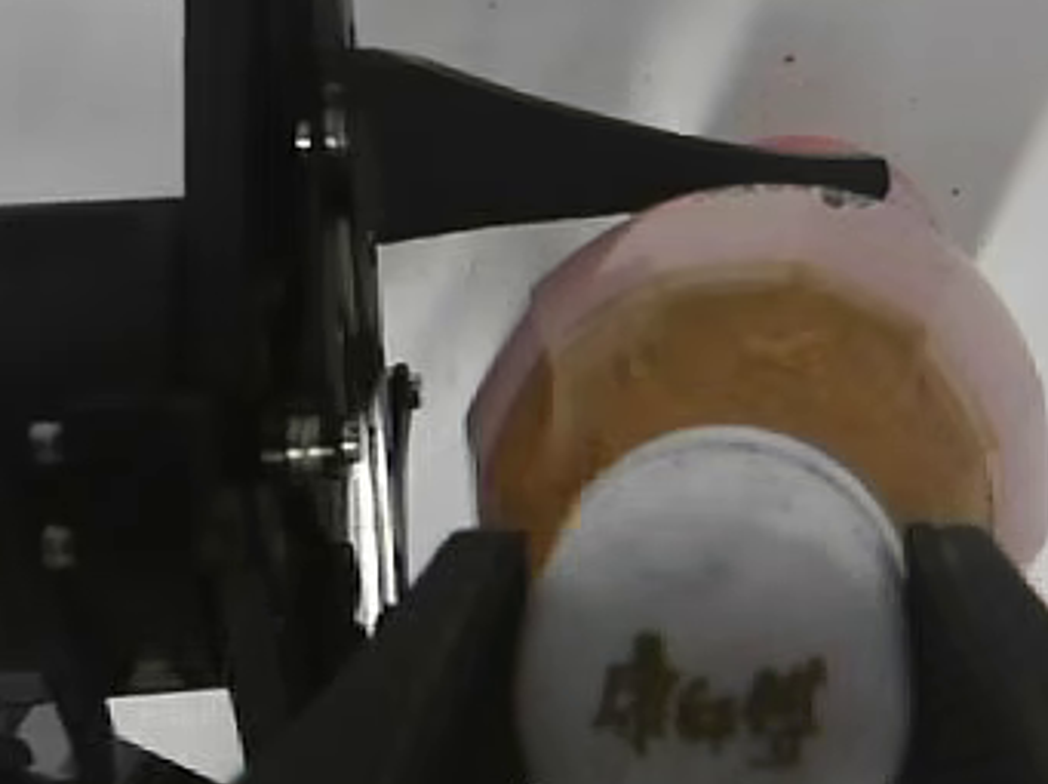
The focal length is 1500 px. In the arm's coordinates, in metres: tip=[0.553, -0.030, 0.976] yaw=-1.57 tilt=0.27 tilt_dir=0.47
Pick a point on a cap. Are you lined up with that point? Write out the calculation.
Cap: at (714, 699)
Spot straight below the gripper: (721, 642)
Gap right in the picture ≈ 0.001 m
Gap up in the picture ≈ 0.004 m
Picture right, in the arm's axes = (cos(yaw), sin(yaw)) = (cos(-1.57), sin(-1.57)) = (0.001, -1.000)
Picture up, in the arm's axes = (-sin(yaw), cos(yaw)) = (1.000, 0.001)
Move = gap right * picture right + gap up * picture up = 0.001 * (0.001, -1.000) + 0.004 * (1.000, 0.001) = (0.004, -0.001) m
New position = tip + move = (0.553, -0.030) + (0.004, -0.001) = (0.557, -0.031) m
Length of the move = sqrt(0.004^2 + (-0.001)^2) = 0.004 m
Lined up (within 0.02 m)? 0.004 < 0.02, so yes
